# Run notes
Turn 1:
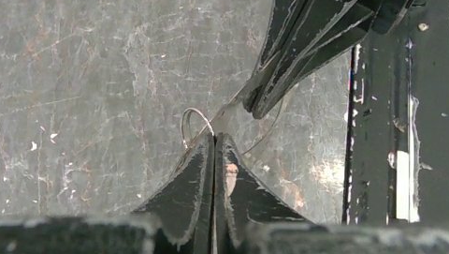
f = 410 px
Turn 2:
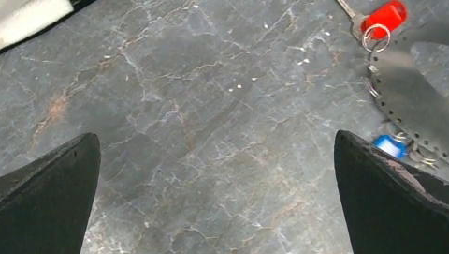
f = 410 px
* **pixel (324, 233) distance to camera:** 31.2 centimeters
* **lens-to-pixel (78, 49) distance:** 29.2 centimeters
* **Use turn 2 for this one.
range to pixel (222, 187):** 30.1 centimeters
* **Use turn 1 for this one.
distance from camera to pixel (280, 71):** 19.4 centimeters
